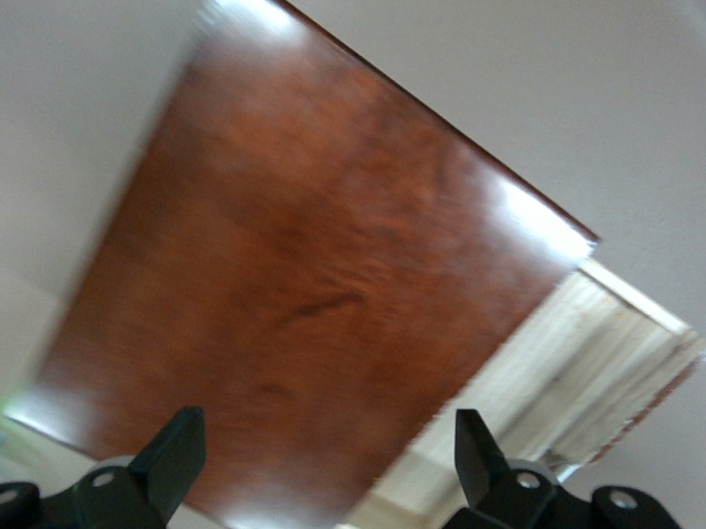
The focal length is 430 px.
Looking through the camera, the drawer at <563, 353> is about 0.39 meters away.
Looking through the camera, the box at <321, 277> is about 0.27 meters away.
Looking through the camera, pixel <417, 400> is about 0.30 meters away.
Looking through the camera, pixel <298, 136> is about 0.24 meters away.
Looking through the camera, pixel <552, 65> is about 0.42 meters away.
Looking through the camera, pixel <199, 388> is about 0.30 meters away.
